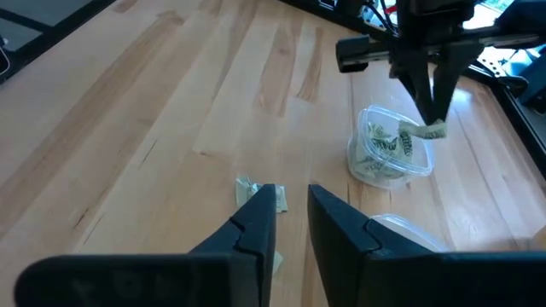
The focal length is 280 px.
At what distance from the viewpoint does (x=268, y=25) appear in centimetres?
48.3

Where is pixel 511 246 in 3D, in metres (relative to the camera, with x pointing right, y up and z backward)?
(0.294, -0.115, -0.338)

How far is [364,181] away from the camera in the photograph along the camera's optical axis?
0.325m

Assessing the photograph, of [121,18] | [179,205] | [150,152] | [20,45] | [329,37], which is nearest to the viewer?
[179,205]

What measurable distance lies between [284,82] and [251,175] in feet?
0.561

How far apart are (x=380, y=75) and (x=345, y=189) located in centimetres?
28.0

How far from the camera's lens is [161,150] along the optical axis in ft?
0.892

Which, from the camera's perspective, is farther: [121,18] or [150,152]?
[121,18]

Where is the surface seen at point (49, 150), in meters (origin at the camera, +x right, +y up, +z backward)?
(-0.192, 0.001, -0.239)

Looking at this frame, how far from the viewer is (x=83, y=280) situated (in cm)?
3.6

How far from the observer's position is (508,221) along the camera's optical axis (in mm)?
364

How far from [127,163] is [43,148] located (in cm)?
6.9

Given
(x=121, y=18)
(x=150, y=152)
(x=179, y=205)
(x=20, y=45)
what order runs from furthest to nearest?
(x=121, y=18) → (x=20, y=45) → (x=150, y=152) → (x=179, y=205)

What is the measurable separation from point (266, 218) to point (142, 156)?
0.222 m

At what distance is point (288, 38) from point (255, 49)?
0.266 ft

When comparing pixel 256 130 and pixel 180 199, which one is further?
pixel 256 130

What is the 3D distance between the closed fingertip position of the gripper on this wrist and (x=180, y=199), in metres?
0.169

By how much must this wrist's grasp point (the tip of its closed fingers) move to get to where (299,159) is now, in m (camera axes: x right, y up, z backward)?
(0.021, 0.010, -0.210)

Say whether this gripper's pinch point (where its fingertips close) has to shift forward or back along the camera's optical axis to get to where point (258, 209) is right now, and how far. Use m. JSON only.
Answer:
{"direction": "back", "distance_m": 0.027}

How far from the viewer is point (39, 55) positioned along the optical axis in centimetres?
29.8

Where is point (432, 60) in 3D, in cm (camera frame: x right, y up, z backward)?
(15.8, 8.9, -27.0)

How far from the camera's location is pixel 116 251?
20.8cm

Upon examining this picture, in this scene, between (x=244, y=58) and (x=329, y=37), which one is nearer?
(x=244, y=58)

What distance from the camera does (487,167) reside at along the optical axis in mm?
425

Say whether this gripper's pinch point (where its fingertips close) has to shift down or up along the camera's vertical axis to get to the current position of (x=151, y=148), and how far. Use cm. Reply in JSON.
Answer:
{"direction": "up", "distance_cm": 2.2}

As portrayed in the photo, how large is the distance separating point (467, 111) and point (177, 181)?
1.747ft

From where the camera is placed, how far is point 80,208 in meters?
0.219
